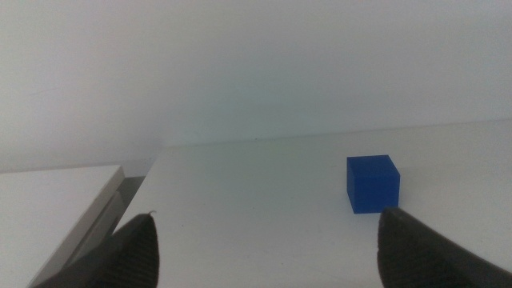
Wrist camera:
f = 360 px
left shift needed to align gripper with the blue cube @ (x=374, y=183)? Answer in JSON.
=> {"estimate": false}
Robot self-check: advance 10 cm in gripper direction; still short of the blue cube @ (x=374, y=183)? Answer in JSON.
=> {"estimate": true}
